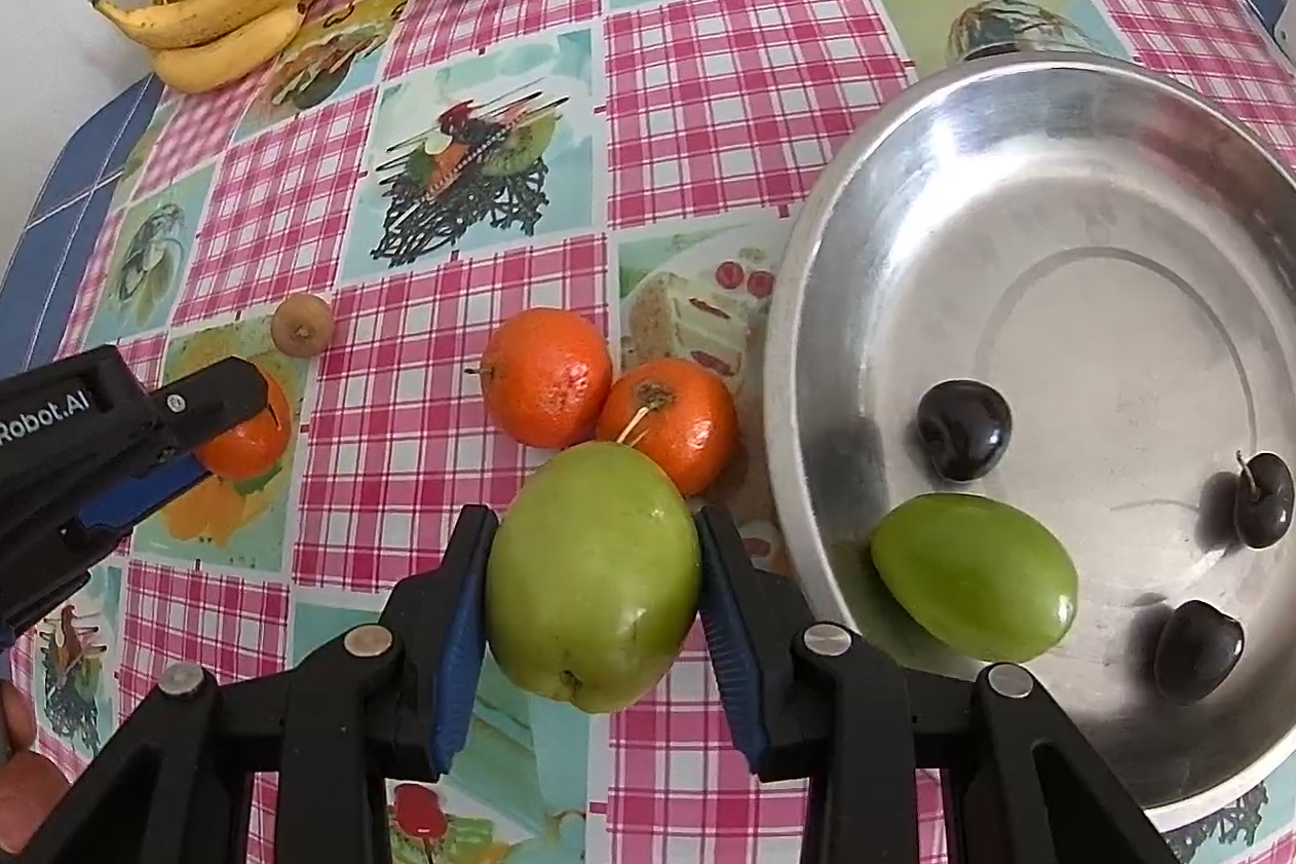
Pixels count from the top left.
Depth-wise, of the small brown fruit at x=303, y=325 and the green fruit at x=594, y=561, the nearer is the green fruit.
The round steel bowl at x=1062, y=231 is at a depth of 0.163 metres.
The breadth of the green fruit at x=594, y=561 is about 0.035 metres.
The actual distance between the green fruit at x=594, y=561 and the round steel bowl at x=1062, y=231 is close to 0.187 metres.
